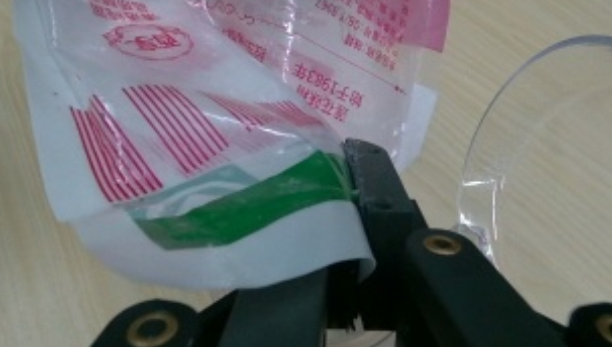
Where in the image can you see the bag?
(211, 95)

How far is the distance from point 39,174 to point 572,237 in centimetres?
33.4

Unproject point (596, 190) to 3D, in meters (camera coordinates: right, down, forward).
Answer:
(0.193, 0.011, 0.292)

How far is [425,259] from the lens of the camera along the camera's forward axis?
0.07 m

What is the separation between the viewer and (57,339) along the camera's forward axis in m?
0.22

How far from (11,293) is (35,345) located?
0.03m

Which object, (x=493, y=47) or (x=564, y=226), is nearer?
(x=564, y=226)

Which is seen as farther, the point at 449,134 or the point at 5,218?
the point at 449,134

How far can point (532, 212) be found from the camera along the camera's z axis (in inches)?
10.97

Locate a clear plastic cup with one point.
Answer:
(604,178)

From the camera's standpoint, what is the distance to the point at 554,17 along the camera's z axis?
0.40m

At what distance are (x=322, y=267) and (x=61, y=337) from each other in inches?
8.16

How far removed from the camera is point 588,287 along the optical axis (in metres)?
0.25

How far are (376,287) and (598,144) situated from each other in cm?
30.7

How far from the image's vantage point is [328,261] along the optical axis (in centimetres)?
7.2

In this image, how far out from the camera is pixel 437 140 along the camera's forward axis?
0.31 meters

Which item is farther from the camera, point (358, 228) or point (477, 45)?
point (477, 45)

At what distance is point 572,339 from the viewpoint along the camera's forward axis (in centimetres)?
6.0

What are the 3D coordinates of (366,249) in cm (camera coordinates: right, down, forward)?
(1.1, 1.3, 7.9)
